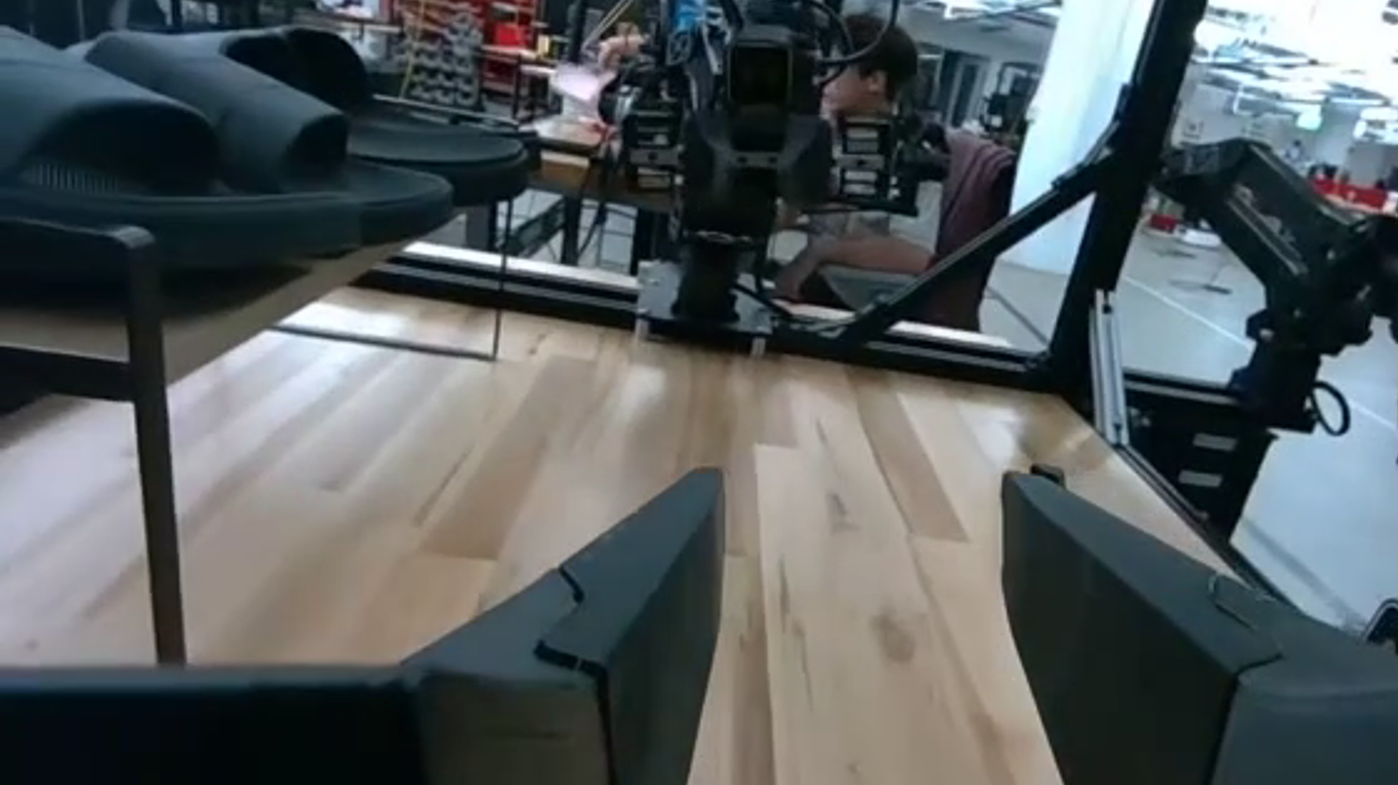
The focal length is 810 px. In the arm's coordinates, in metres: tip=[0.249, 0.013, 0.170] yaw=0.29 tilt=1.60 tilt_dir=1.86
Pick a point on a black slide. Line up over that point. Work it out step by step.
Black slide: pixel (280, 128)
Where the gripper would land: below the image
Gap right in the image: about -0.215 m
Gap up in the image: about 0.222 m
Image right, in the arm's axes = (cos(yaw), sin(yaw)) = (cos(0.29), sin(0.29)) = (0.958, 0.286)
Image up, in the arm's axes = (-sin(yaw), cos(yaw)) = (-0.286, 0.958)
Move = gap right * image right + gap up * image up = -0.215 * (0.958, 0.286) + 0.222 * (-0.286, 0.958) = (-0.269, 0.151) m
Target = tip + move = (0.249, 0.013) + (-0.269, 0.151) = (-0.020, 0.164) m
Length of the move = sqrt((-0.269)^2 + 0.151^2) = 0.308 m
Lined up before the move (within 0.02 m)? 0.308 >= 0.02, so no
